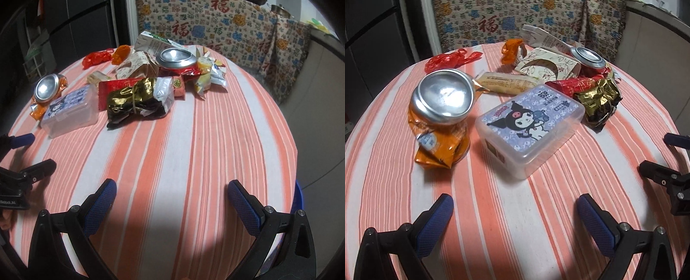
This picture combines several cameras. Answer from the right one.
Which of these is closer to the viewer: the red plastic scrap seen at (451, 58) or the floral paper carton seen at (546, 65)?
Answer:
floral paper carton
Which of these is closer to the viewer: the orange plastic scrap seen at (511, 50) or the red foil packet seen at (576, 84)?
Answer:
red foil packet
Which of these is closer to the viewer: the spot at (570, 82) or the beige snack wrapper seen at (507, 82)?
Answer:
spot at (570, 82)
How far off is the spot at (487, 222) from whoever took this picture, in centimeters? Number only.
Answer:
10.9
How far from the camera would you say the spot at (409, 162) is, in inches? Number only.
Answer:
5.7
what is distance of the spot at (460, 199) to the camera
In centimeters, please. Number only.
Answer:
12.1
